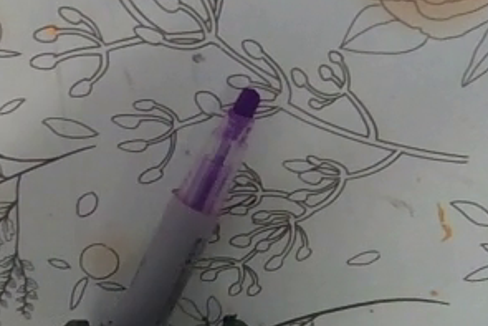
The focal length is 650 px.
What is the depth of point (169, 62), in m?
0.130
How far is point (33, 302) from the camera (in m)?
0.155
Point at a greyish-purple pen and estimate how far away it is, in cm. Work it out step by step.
Location: (146, 305)
Opposite edges: (139, 264), (184, 287)
Size in pixels = √((184 - 139)² + (287 - 264)²) = 51 px
True size ≈ 1.1 cm
Depth = focal length × true size / size in pixels = 650 × 1.1 / 51 = 14.0 cm
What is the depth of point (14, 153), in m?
0.141
